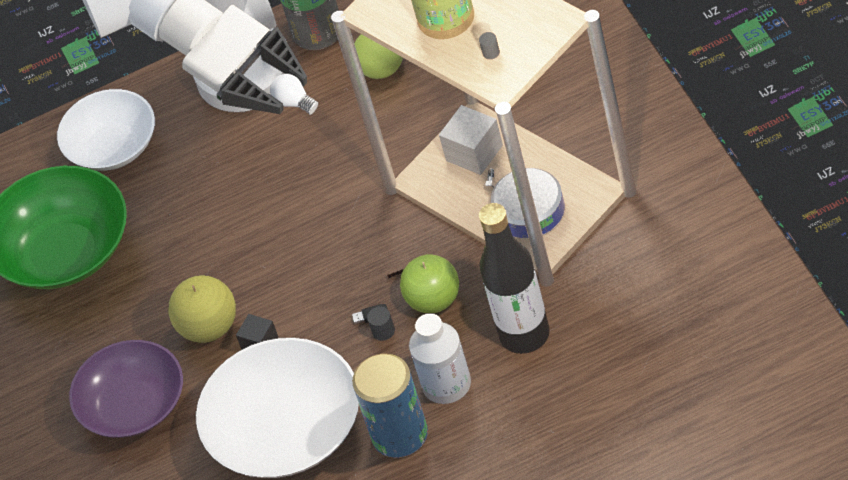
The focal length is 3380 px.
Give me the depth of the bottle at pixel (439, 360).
3.83 m
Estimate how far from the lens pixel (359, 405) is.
3.82 m
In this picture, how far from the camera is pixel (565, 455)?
3.83 m
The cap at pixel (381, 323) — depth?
3.95 m
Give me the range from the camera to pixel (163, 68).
4.29 m
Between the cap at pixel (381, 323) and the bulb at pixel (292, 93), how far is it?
0.35 m
